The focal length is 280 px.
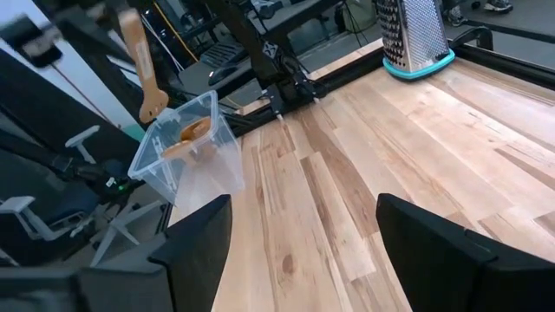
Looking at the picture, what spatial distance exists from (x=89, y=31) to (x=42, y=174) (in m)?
2.333

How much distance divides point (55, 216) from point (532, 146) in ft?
7.763

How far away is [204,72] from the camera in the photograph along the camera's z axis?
128.5 cm

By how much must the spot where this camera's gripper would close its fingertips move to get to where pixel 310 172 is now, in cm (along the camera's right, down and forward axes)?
(4.3, 1.3, 42.4)

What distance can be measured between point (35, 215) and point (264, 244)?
6.484ft

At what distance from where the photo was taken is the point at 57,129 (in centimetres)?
246.2

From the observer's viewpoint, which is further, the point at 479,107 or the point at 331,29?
the point at 331,29

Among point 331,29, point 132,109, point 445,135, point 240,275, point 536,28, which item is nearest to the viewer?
point 240,275

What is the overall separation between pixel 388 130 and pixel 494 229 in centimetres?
25.4

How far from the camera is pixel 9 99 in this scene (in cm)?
225.3

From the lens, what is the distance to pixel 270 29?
104.6 centimetres

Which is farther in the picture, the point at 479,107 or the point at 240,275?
the point at 479,107

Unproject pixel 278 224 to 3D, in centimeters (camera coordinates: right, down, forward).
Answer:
(-0.7, 11.3, 47.0)

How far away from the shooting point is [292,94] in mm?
746

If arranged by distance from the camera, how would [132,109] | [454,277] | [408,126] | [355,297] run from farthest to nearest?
1. [132,109]
2. [408,126]
3. [355,297]
4. [454,277]

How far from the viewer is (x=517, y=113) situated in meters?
0.426

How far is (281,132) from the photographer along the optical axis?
0.704 meters

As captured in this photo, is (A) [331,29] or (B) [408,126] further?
(A) [331,29]

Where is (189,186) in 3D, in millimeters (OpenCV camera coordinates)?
(-184, 60, 553)

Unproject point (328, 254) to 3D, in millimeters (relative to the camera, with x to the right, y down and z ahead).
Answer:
(62, 135, 386)

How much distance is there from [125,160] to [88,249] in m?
0.830

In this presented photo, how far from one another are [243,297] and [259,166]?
0.293 metres

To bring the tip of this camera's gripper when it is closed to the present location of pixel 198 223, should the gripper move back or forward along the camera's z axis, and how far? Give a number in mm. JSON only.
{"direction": "back", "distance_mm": 31}

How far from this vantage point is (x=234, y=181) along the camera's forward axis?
22.77 inches

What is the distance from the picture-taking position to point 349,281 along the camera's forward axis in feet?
1.131

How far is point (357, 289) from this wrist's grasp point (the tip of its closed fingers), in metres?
0.276

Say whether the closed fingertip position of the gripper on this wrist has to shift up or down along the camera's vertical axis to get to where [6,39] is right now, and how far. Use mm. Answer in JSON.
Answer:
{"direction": "up", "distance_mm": 134}
